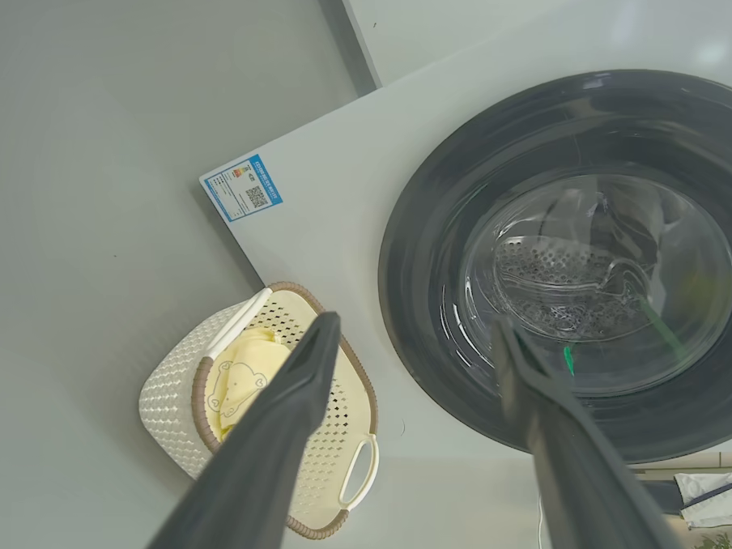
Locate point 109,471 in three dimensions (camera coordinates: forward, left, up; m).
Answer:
(0.448, 0.269, -0.209)

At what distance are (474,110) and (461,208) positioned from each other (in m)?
0.10

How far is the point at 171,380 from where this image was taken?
15.18 inches

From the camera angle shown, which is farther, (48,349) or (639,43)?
(48,349)

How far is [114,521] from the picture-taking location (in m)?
0.44

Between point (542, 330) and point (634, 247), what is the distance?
15.9 cm

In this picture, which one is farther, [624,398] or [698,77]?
[624,398]

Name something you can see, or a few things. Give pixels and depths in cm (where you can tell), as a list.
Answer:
- plant (729, 546)
- door (617, 266): 44.2 cm

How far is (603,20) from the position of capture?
0.30m

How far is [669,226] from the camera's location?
0.38 metres

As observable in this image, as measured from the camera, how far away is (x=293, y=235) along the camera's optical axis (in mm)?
515

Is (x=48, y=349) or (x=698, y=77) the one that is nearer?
(x=698, y=77)

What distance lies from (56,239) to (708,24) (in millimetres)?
651

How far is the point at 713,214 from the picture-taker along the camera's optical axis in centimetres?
34.1

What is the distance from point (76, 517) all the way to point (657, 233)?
0.66m

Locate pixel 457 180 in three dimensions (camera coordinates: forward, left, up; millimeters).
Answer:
(394, -93, 95)

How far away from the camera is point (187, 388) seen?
1.224 ft

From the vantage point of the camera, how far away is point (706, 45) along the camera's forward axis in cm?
28.4
